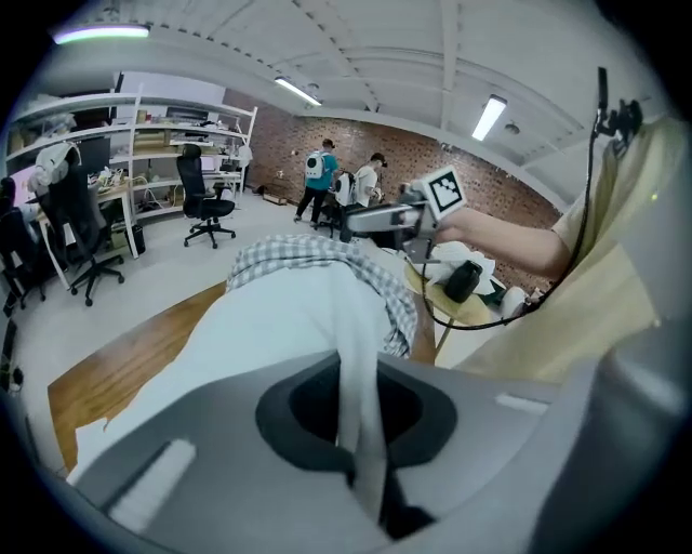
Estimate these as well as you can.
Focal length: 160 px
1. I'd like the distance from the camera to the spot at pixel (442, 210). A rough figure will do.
0.24 m, roughly.
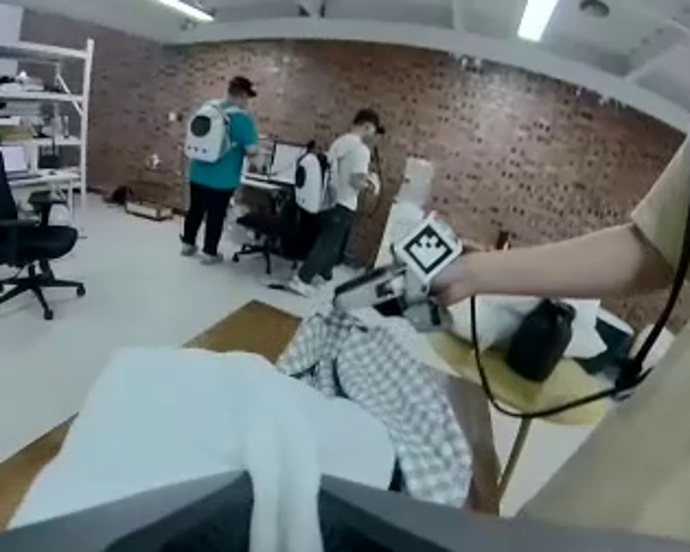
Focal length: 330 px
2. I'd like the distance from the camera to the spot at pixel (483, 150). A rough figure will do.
2.89 m, roughly.
